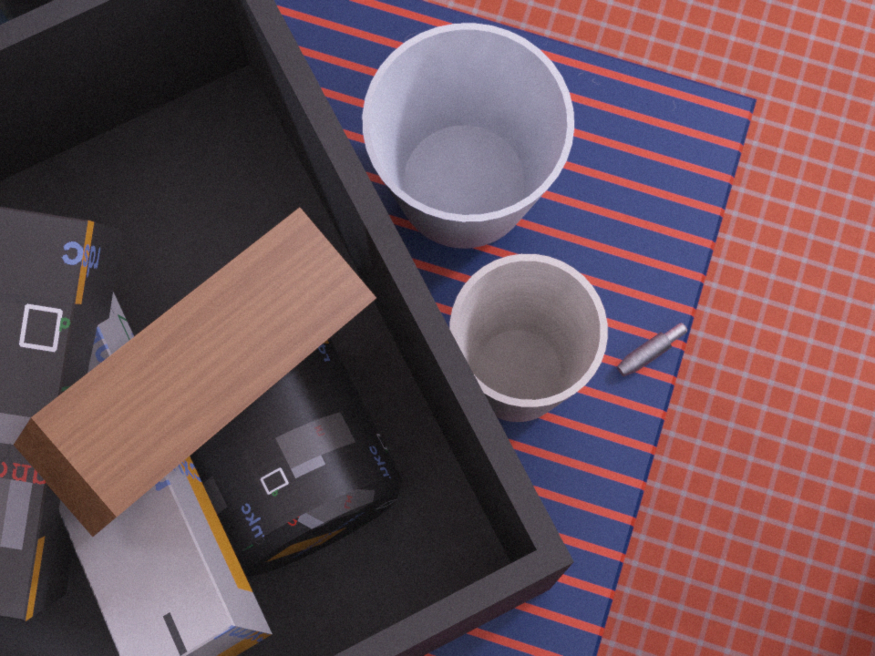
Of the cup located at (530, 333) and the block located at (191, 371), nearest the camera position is the block.
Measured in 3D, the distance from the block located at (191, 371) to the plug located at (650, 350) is 24 cm.
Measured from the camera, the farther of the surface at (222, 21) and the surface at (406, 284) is the surface at (222, 21).
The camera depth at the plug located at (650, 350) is 73 cm.
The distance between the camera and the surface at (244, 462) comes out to 65 cm.
